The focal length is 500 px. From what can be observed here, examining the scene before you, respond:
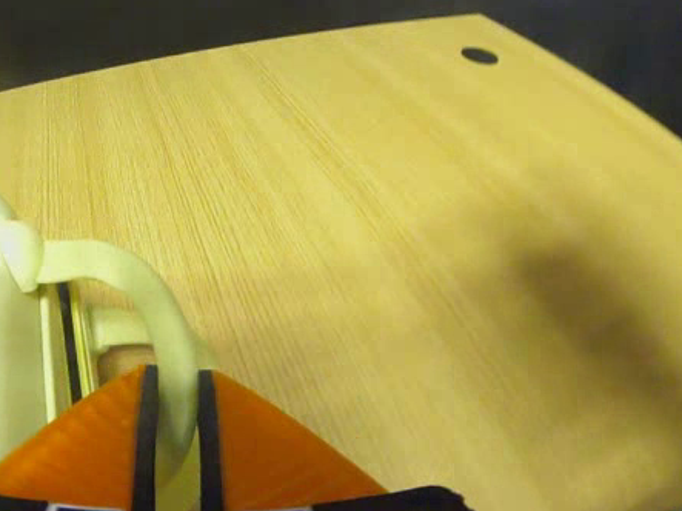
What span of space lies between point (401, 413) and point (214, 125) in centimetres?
35.0

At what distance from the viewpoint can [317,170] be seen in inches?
17.09

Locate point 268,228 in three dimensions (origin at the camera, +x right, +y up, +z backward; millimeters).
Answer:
(-56, 24, -379)

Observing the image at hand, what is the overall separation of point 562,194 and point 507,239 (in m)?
0.100

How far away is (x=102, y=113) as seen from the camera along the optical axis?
1.486 feet

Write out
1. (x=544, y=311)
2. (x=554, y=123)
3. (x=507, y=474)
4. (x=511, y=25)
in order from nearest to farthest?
(x=507, y=474), (x=544, y=311), (x=554, y=123), (x=511, y=25)

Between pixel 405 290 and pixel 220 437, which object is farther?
pixel 405 290

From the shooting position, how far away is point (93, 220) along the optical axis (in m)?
0.356

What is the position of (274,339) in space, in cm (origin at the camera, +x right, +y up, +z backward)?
(-4.0, -6.2, -31.3)

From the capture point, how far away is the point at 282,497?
3.65 inches

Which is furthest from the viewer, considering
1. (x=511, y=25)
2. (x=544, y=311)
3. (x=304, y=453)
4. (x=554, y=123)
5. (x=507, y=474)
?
(x=511, y=25)

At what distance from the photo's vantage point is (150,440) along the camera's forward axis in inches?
4.23

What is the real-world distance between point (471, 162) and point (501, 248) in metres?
0.121

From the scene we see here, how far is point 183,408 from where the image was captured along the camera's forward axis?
135 mm

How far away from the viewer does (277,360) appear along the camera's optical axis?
30.2cm

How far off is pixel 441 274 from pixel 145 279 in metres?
0.254

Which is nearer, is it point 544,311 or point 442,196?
point 544,311

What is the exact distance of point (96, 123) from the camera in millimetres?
440

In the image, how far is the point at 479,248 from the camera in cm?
39.1

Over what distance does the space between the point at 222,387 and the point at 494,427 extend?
219 mm

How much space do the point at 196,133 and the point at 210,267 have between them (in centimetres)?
18.4

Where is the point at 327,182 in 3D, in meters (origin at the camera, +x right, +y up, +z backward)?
(-0.011, 0.071, -0.424)

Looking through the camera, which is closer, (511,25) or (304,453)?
(304,453)
